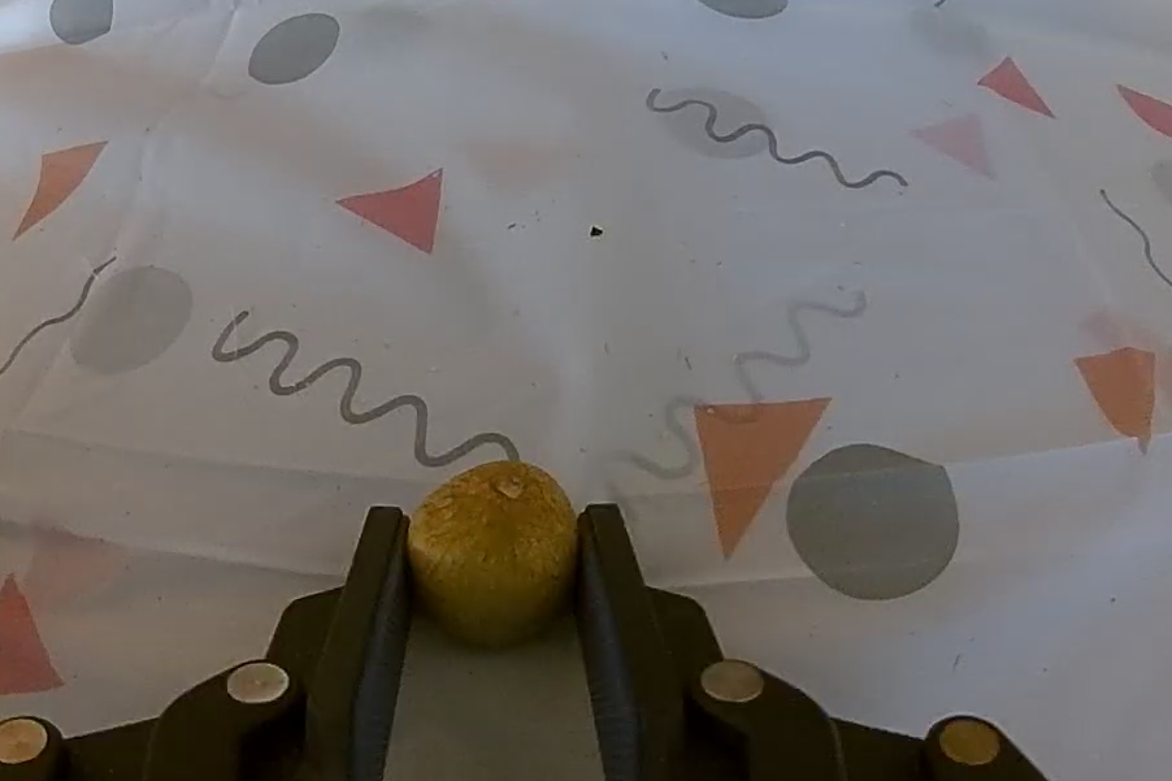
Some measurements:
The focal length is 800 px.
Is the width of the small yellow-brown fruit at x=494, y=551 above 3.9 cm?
no

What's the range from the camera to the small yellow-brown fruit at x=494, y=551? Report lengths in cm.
10.5 cm

